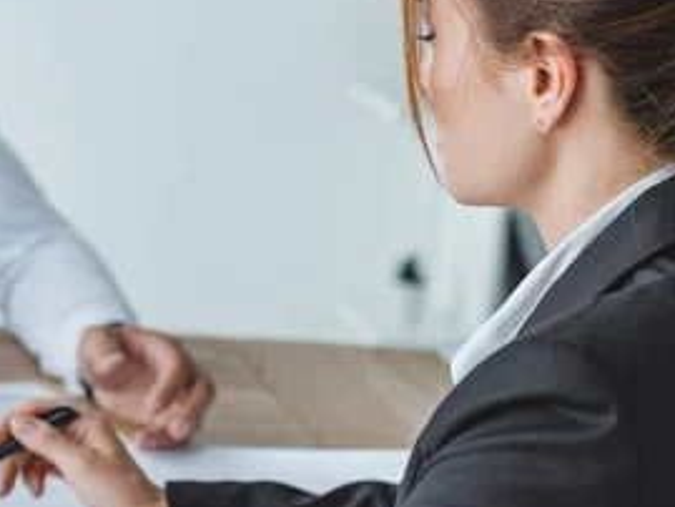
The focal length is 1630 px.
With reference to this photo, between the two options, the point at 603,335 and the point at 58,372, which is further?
the point at 58,372

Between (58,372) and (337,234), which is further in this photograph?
(337,234)

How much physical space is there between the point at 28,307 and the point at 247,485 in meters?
0.65

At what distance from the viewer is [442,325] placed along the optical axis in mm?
3151

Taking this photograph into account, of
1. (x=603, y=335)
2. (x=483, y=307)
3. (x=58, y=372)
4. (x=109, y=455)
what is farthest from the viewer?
(x=483, y=307)

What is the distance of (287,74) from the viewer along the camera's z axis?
333 cm

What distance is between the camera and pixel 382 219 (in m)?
3.44

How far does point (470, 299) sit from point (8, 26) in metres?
1.05

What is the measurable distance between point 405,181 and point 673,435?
8.64 feet

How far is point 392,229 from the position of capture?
3.45m

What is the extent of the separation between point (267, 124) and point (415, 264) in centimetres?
44

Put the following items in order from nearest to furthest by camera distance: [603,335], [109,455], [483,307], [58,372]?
[603,335] < [109,455] < [58,372] < [483,307]

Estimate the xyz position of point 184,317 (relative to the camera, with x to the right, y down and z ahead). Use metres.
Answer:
(-0.32, 0.13, 3.41)

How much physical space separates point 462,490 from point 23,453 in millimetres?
561

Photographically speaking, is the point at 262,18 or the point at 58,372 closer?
the point at 58,372

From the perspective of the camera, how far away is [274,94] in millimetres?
3331

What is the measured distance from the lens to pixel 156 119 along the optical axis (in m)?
3.29

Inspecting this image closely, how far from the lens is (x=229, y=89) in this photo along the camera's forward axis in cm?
331

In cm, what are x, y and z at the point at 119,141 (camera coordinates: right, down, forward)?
(-44, -23, 329)

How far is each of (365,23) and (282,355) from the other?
1.62m

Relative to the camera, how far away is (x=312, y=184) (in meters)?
3.39

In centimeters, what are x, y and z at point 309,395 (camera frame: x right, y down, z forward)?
(-3, 15, 170)

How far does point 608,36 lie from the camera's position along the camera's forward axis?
0.90 meters
